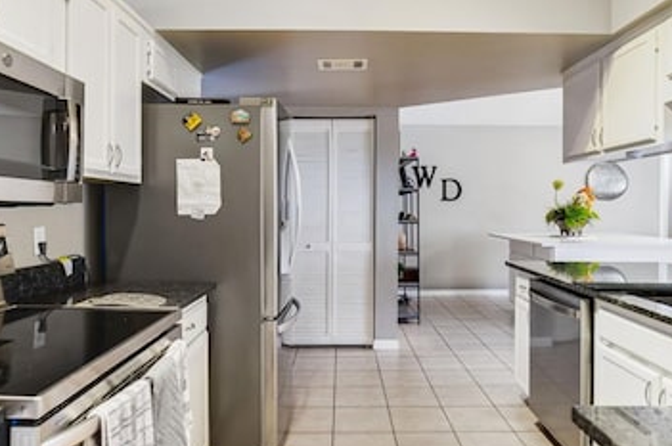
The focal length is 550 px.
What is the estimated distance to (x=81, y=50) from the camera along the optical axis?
1.99 metres

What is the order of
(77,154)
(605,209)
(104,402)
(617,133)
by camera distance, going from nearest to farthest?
1. (104,402)
2. (77,154)
3. (617,133)
4. (605,209)

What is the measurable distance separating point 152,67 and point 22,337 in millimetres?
1546

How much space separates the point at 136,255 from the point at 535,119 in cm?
621

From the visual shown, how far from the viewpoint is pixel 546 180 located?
7.66 meters

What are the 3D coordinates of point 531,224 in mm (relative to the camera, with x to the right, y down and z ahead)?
(2813, 18, 7704)

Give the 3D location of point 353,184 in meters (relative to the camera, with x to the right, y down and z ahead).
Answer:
(0.16, -0.34, 4.70)

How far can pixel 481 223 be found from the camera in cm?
771

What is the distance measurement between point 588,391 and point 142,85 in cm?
250

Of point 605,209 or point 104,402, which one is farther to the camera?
point 605,209

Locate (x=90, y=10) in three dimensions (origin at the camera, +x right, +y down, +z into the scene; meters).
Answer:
(-0.91, -0.80, 2.06)

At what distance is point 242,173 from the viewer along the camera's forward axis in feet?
8.45

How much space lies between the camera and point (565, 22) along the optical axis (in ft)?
8.64

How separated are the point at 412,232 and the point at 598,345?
16.1 ft

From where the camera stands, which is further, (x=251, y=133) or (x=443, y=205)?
(x=443, y=205)

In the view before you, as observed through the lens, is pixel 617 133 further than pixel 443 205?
No

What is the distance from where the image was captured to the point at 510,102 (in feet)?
21.6

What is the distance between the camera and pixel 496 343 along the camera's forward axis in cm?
495

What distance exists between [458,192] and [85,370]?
6915 millimetres

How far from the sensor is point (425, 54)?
3030 millimetres

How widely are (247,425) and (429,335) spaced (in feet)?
9.69

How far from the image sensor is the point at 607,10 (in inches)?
104

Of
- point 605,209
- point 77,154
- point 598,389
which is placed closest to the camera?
point 77,154
